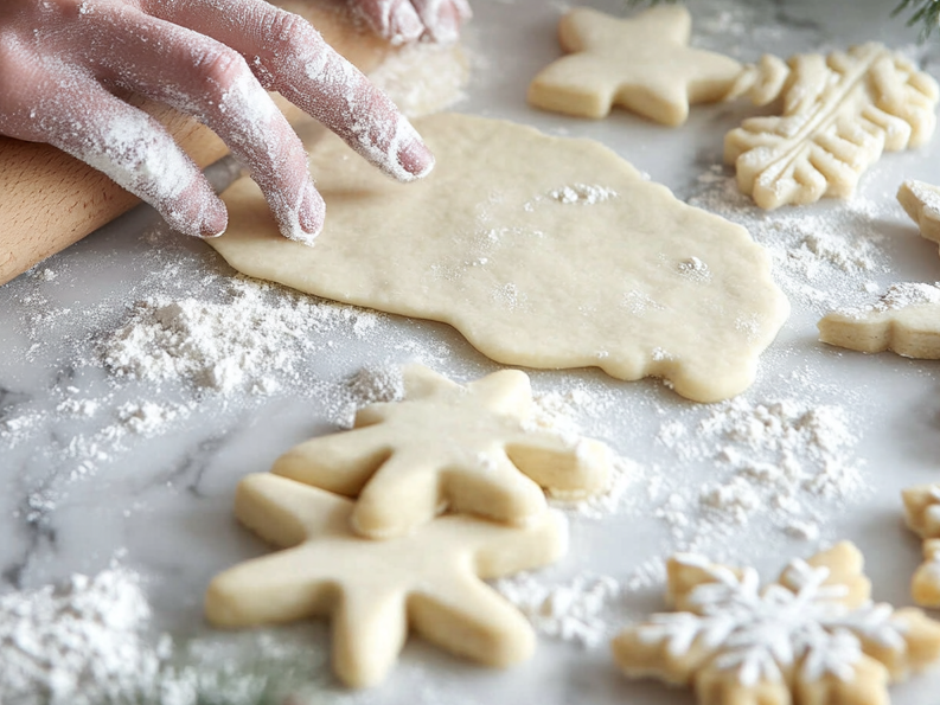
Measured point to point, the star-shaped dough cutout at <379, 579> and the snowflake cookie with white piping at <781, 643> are 9.3 cm apart.
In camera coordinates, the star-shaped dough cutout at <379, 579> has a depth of 49.4 cm.
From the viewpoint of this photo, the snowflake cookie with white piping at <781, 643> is 48.1 cm away.
